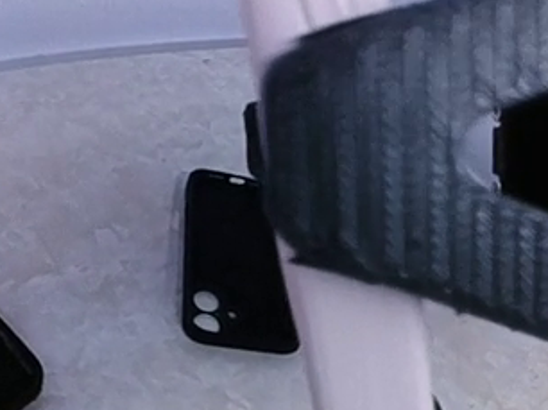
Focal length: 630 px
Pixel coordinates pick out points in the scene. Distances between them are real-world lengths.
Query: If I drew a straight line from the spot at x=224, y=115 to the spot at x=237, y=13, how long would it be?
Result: 17.9 centimetres
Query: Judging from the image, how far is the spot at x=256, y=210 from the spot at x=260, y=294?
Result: 7.8 centimetres
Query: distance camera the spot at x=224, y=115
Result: 54.8 centimetres
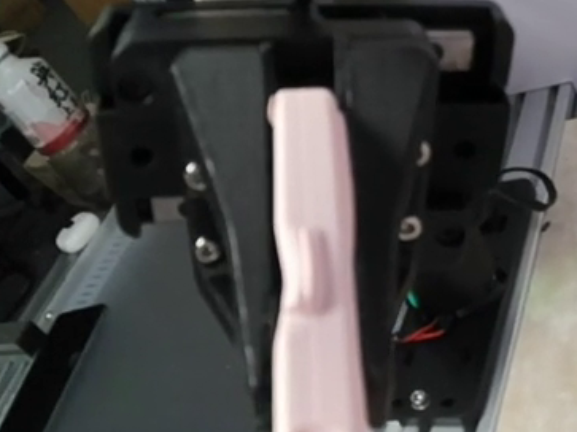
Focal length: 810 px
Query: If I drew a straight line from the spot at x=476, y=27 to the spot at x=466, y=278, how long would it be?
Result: 31.2 centimetres
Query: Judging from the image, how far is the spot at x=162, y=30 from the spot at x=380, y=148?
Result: 5.7 centimetres
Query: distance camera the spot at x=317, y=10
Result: 18.5 centimetres
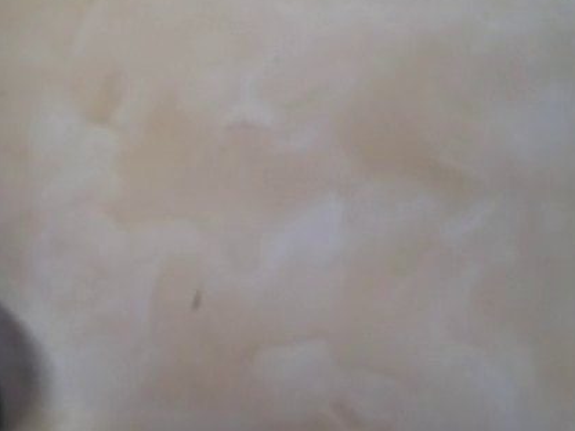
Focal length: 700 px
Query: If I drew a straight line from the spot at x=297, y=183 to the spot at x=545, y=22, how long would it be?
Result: 5.9 centimetres
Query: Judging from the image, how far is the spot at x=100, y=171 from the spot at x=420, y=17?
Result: 6.6 centimetres
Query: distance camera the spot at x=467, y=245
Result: 12.2 centimetres
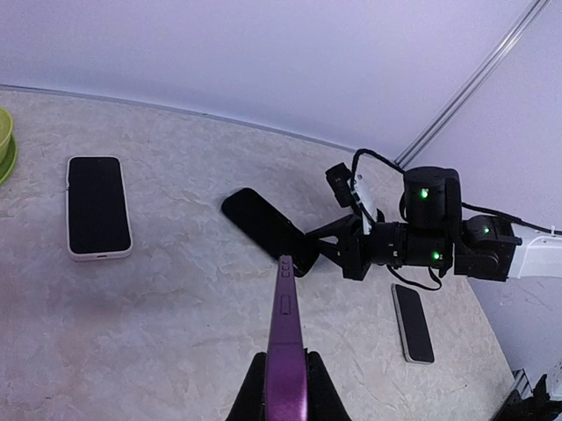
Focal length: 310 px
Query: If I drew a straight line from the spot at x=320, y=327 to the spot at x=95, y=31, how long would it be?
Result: 56.4 centimetres
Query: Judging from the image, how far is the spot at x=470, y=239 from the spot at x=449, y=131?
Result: 65.6 centimetres
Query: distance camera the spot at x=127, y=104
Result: 46.7 centimetres
